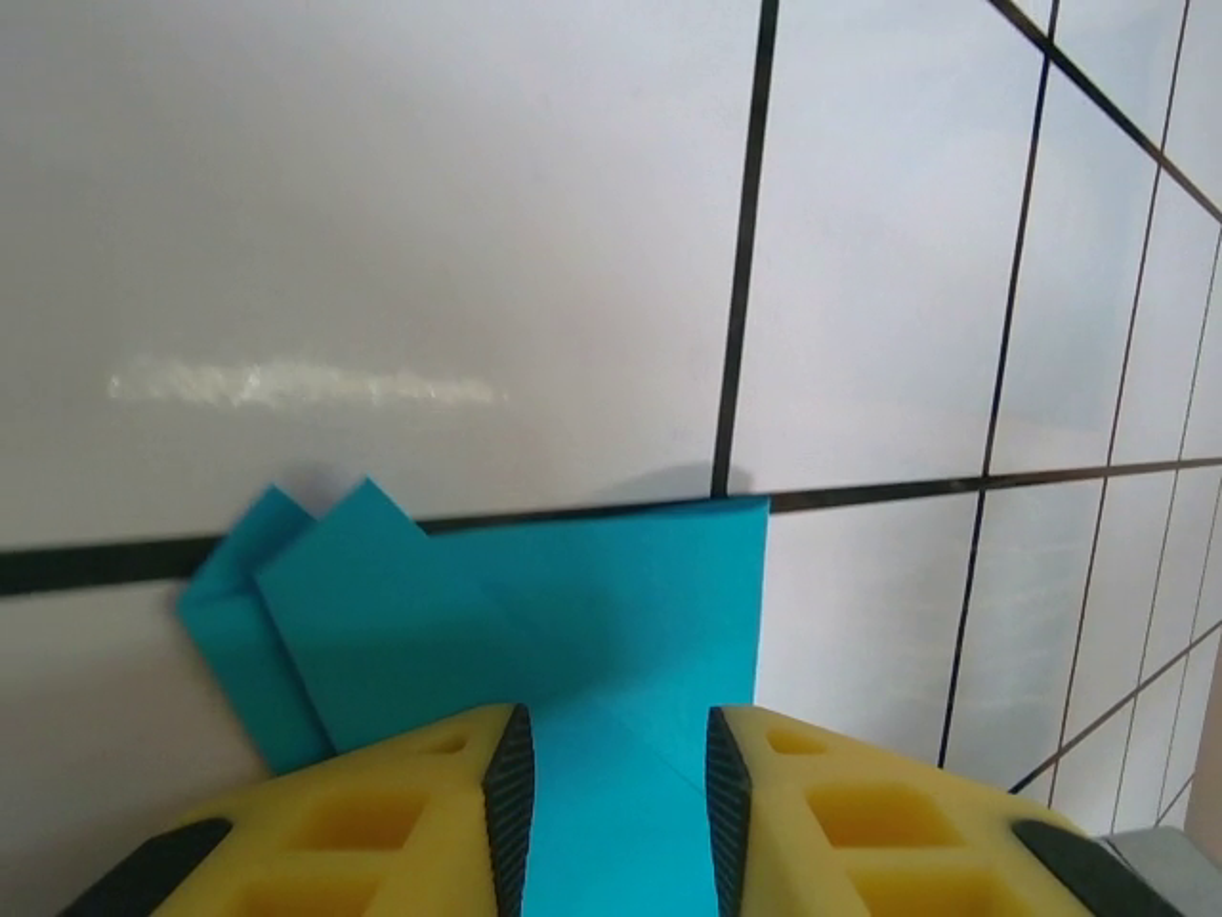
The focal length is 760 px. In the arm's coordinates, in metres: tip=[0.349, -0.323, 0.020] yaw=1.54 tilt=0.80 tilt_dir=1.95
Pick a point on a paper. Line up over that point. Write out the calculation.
Paper: pixel (573, 612)
Going straight down, the gripper lands at: (569, 710)
Error right in the image ~ 0.001 m
Error up in the image ~ 0.014 m
Image right, in the arm's axes = (cos(yaw), sin(yaw)) = (cos(1.54), sin(1.54)) = (0.031, 1.000)
Image up, in the arm's axes = (-sin(yaw), cos(yaw)) = (-1.000, 0.031)
Move = error right * image right + error up * image up = 0.001 * (0.031, 1.000) + 0.014 * (-1.000, 0.031) = (-0.014, 0.001) m
Goal = tip + move = (0.349, -0.323) + (-0.014, 0.001) = (0.335, -0.322) m
Distance to move = sqrt((-0.014)**2 + 0.001**2) = 0.014 m
Lined up before the move (within 0.02 m)? 0.014 < 0.02, so yes
